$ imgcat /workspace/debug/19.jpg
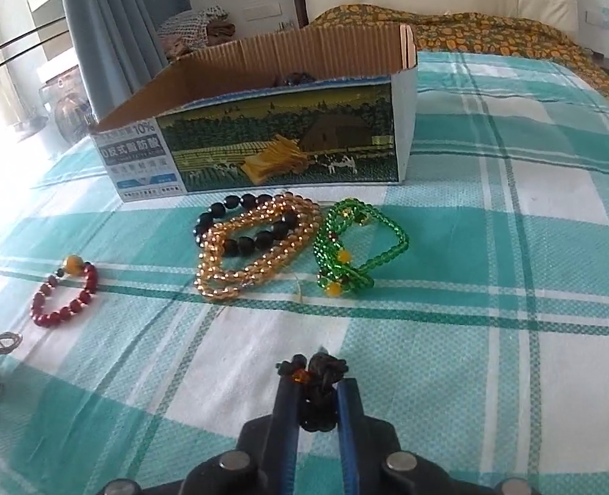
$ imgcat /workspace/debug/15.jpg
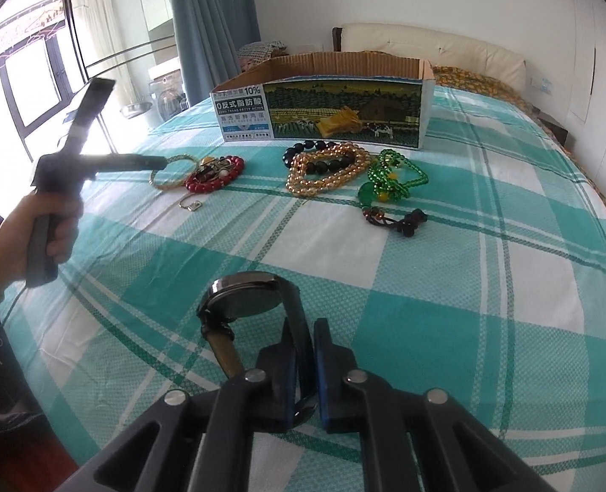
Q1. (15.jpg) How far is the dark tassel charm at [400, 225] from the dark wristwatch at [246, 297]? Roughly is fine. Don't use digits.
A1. twelve centimetres

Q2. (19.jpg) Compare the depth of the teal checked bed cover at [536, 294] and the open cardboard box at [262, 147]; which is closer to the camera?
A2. the teal checked bed cover

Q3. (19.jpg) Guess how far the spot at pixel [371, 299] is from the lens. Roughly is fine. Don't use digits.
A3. twenty centimetres

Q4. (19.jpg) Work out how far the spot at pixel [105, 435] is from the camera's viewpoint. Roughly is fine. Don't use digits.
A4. sixteen centimetres

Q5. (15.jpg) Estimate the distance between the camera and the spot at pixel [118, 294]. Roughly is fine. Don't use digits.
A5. eighteen centimetres

